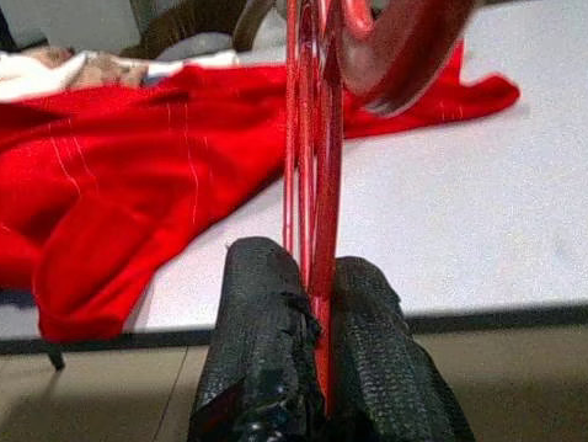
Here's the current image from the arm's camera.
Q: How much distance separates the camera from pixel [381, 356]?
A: 0.064m.
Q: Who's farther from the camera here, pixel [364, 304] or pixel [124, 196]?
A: Pixel [124, 196].
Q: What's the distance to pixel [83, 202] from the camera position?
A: 0.304m.
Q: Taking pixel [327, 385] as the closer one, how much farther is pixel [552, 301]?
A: 0.167m.
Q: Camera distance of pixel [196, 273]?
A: 0.299m.
